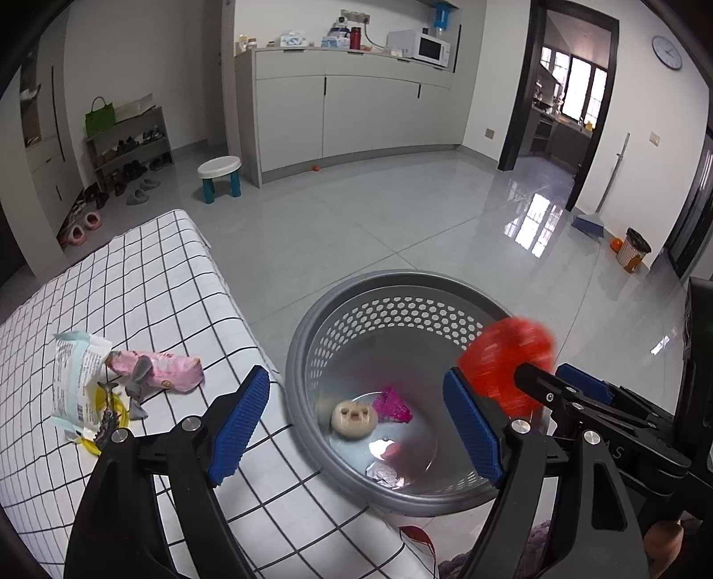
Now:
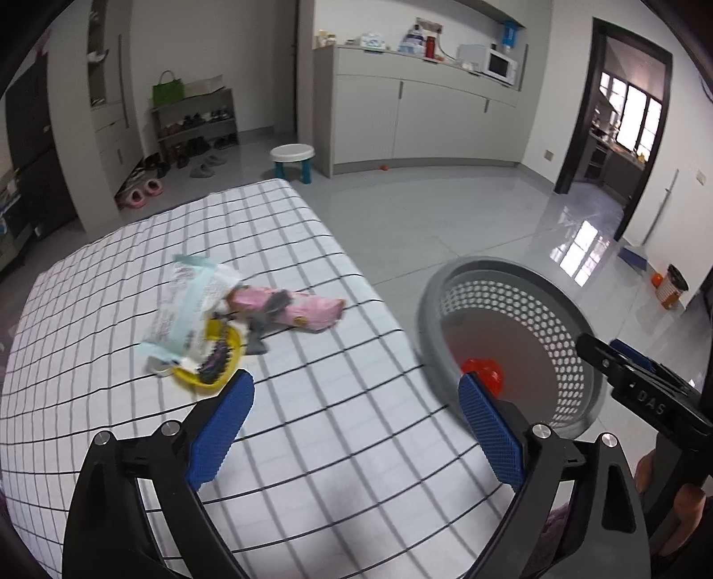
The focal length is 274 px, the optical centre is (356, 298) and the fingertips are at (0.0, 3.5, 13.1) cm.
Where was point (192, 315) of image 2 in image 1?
[76, 391]
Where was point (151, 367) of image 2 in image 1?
[67, 436]
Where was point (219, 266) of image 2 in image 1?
[92, 336]
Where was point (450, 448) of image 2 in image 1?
[327, 518]
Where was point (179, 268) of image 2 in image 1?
[60, 346]
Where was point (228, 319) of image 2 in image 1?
[112, 386]
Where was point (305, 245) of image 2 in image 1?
[185, 289]
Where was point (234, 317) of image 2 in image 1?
[116, 384]
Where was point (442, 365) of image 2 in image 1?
[305, 427]
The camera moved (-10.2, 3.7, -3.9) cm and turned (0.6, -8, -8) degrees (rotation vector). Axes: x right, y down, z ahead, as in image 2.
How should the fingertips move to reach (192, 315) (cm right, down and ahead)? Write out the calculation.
Match in image 1: (76, 391)
Lens distortion: too large to triangulate
Estimated depth ≈ 21.1 cm
Right of the camera ≈ -14.5 cm
Down from the camera ≈ 1.5 cm
From the fingertips = (right, down, depth) - fingertips = (-14.5, 1.5, 21.1) - (0.0, 3.5, 13.1) = (-14.5, -2.0, 8.0) cm
Would the fingertips close on that exact spot? no
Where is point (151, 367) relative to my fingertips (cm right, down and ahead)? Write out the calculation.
Match in image 1: (67, 436)
Lens distortion: too large to triangulate
Estimated depth ≈ 22.2 cm
Right of the camera ≈ -21.6 cm
Down from the camera ≈ 7.3 cm
From the fingertips = (right, down, depth) - fingertips = (-21.6, 7.3, 22.2) - (0.0, 3.5, 13.1) = (-21.6, 3.8, 9.1) cm
Would the fingertips close on that exact spot? no
